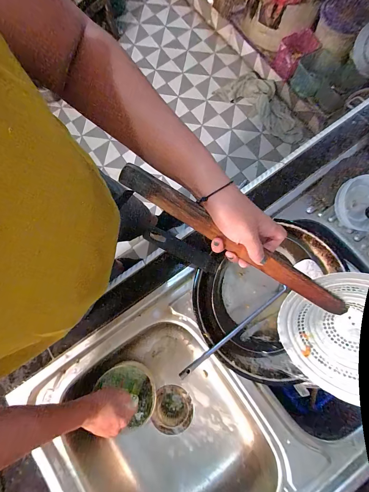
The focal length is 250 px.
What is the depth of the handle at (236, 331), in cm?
48.7
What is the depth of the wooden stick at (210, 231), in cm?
34.0
